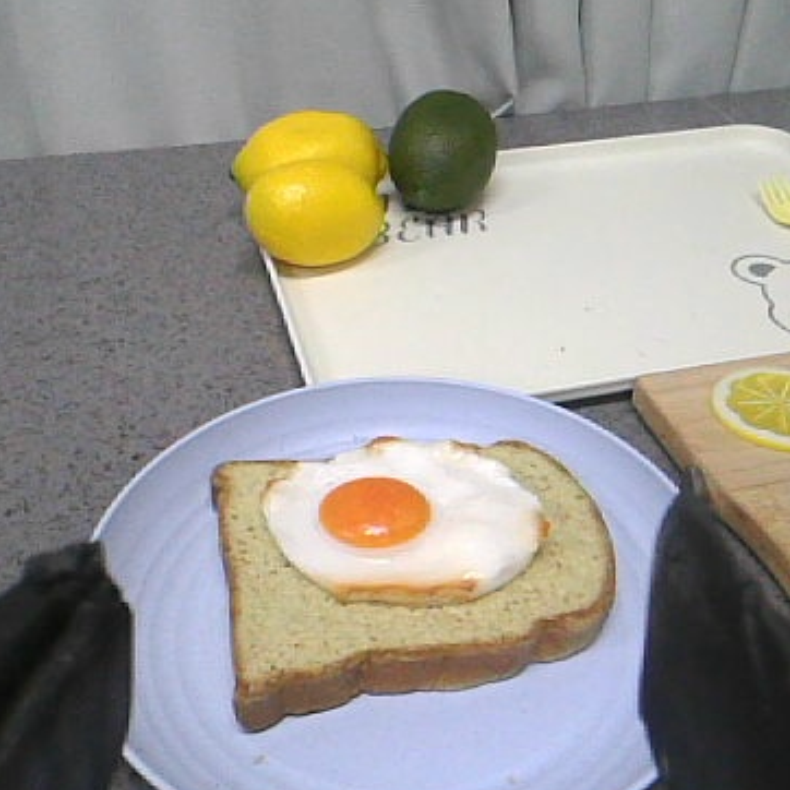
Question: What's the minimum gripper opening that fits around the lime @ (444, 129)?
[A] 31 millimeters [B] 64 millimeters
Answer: [B] 64 millimeters

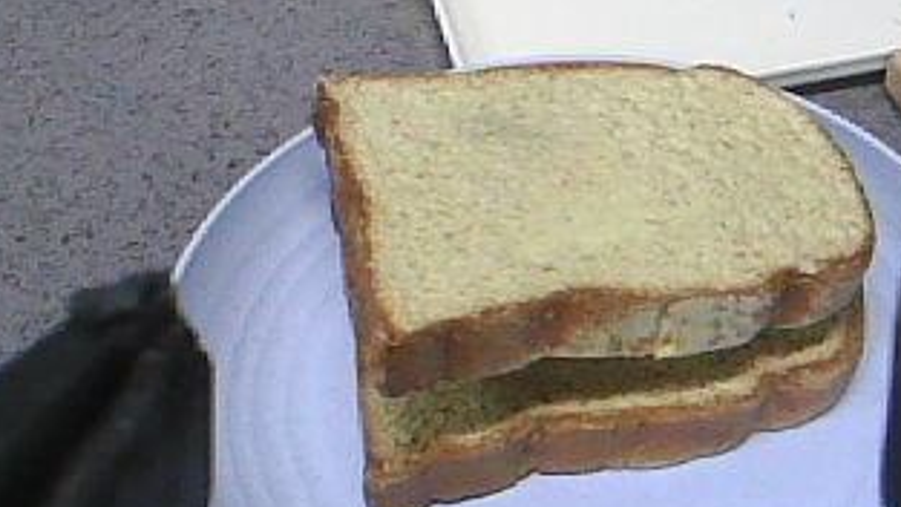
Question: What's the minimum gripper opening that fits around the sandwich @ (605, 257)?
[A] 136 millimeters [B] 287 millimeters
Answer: [A] 136 millimeters

